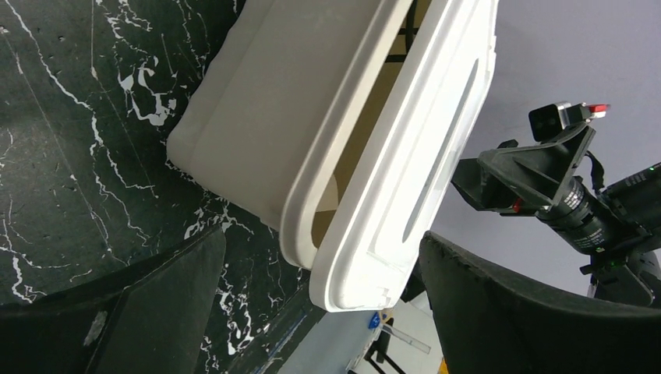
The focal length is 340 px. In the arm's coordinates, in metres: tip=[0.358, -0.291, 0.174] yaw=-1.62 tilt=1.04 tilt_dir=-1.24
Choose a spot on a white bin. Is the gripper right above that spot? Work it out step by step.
White bin: pixel (273, 142)
Where the gripper would land: (297, 221)
Offset right in the picture ≈ 0.028 m (measured parallel to the ground, though from here the point appears left of the landing spot)
Offset up in the picture ≈ 0.020 m
Picture right, in the arm's axes = (cos(yaw), sin(yaw)) = (cos(-1.62), sin(-1.62)) = (-0.049, -0.999)
Picture up, in the arm's axes = (-sin(yaw), cos(yaw)) = (0.999, -0.049)
Move = offset right × picture right + offset up × picture up = 0.028 × (-0.049, -0.999) + 0.020 × (0.999, -0.049) = (0.019, -0.029) m
Goal = tip + move = (0.358, -0.291) + (0.019, -0.029) = (0.377, -0.320) m
Length of the move = √(0.019² + (-0.029)²) = 0.035 m
Lined up (within 0.02 m)? 0.035 ≥ 0.02, so no
